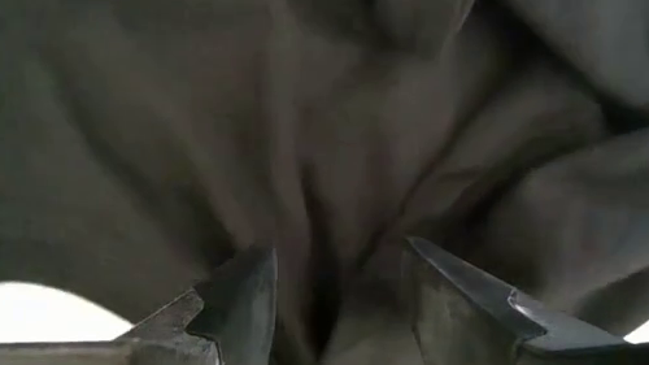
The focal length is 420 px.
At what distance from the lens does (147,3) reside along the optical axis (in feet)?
0.371

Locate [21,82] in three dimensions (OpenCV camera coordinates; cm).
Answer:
(-8.4, -2.8, 11.1)

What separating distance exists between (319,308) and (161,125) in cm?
7.4

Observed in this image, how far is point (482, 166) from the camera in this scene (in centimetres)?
13.2

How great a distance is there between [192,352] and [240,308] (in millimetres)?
20

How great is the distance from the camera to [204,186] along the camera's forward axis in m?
0.124

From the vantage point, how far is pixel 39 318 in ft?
0.422

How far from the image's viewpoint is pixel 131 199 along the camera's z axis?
0.404ft

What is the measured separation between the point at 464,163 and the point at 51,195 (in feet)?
0.407

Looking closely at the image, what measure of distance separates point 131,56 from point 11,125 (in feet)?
0.129

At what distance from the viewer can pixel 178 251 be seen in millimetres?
126

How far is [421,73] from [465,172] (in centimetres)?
3.3

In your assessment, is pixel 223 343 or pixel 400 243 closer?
pixel 223 343

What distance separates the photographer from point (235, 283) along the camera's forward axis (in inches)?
3.00

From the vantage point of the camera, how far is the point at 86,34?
0.366ft

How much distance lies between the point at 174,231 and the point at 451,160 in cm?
8.8

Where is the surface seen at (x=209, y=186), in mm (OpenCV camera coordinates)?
(-35, 1, 124)

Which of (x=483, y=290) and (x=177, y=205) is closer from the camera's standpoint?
(x=483, y=290)

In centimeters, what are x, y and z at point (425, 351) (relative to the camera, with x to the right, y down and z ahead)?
(2.2, 3.6, 9.1)

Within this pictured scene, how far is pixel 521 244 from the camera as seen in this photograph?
12.6 cm

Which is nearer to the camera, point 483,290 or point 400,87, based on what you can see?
point 483,290
